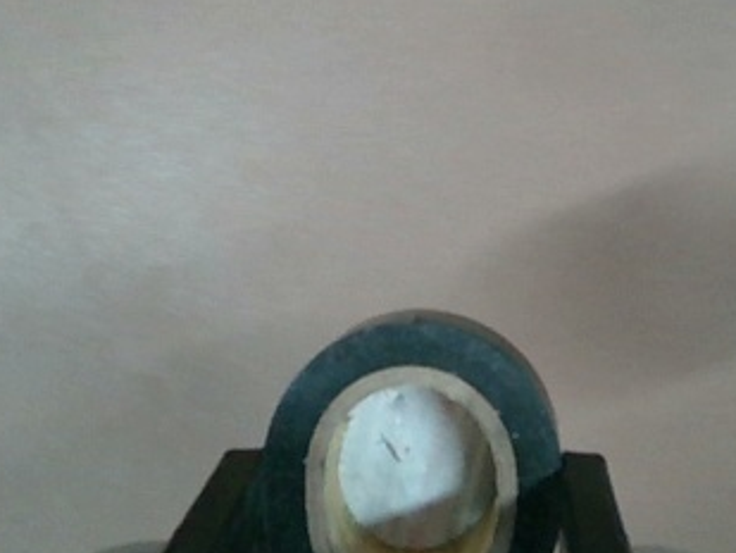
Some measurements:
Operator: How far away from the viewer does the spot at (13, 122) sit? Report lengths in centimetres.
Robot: 26.8 cm.
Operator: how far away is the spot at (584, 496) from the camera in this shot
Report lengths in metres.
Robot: 0.143 m.
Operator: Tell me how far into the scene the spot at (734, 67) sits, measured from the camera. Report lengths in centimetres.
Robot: 23.4 cm.
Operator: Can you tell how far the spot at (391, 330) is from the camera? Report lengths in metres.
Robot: 0.157 m.
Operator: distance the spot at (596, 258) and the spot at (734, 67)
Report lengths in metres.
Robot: 0.063 m.
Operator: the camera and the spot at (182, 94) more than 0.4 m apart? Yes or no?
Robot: No.
